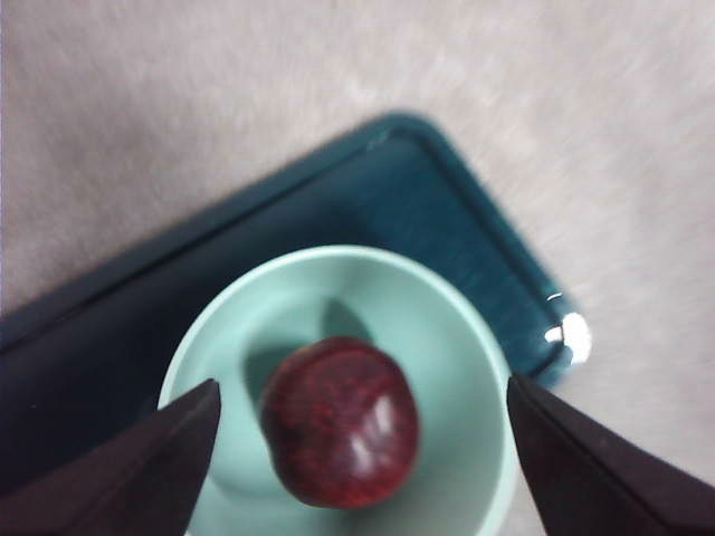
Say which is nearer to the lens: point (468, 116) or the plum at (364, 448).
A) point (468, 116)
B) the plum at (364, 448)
B
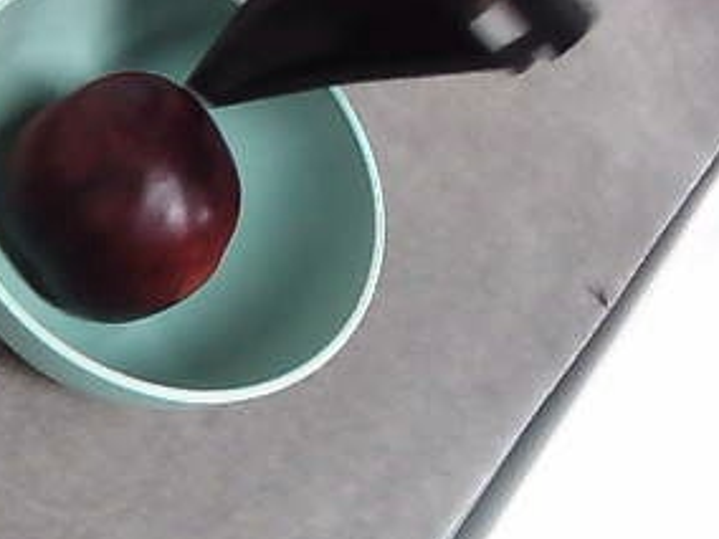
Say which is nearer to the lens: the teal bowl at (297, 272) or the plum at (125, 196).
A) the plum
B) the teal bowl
A
